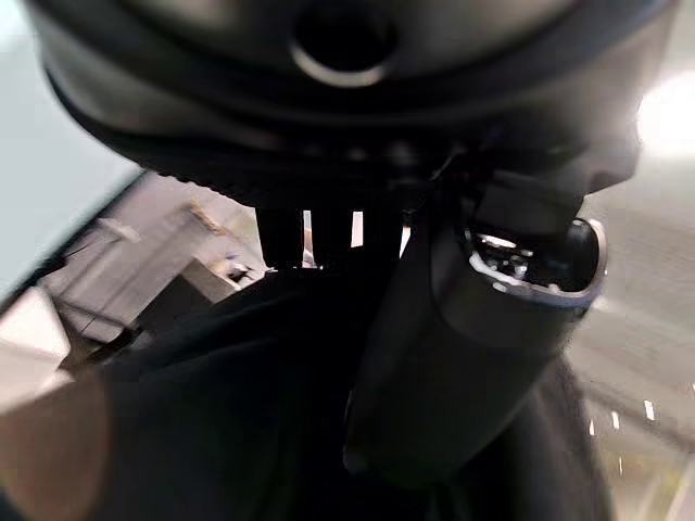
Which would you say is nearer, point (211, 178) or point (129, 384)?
point (211, 178)

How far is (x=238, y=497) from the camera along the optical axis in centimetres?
7.4

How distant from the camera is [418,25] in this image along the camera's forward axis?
41 mm

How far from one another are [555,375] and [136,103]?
10.9cm

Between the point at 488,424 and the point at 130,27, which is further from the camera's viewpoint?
the point at 488,424

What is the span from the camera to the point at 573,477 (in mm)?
90

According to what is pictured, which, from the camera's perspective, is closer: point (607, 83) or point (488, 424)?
point (607, 83)

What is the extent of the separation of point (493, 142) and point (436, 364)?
0.136 feet

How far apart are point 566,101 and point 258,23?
0.044 m

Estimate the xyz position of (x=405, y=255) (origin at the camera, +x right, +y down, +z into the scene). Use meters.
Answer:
(0.009, -0.004, 0.068)

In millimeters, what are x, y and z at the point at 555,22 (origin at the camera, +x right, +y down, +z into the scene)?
(23, -31, 40)

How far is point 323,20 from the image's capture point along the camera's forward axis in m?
0.041

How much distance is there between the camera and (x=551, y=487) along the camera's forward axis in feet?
0.270

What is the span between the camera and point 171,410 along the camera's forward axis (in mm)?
84

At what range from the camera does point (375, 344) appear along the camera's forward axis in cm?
7.6

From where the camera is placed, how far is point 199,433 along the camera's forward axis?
0.080 m

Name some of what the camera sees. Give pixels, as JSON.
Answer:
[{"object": "dark cloth", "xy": [216, 423]}]

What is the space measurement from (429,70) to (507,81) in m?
0.011
